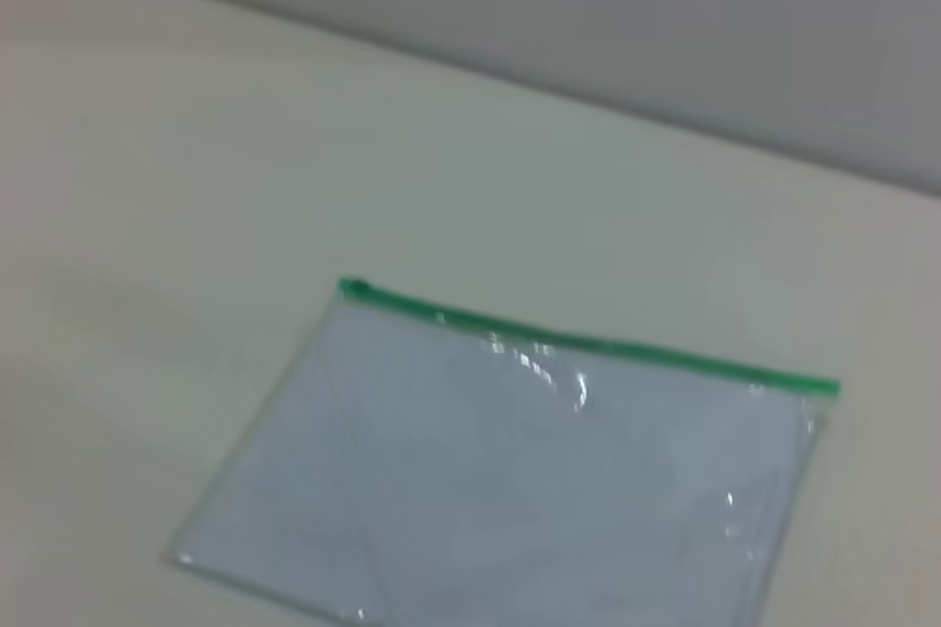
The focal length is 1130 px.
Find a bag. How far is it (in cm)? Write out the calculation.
Pixel: (508, 504)
Endpoints: (276, 389), (771, 568)
Apparent size = sqrt((771 - 276)**2 + (568 - 389)**2) = 526 px
True size ~ 30.8 cm
Depth = focal length * true size / apparent size = 1130 * 30.8 / 526 = 66.2 cm
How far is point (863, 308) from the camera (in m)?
0.706
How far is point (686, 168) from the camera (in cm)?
80.1
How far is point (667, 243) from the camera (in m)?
0.756
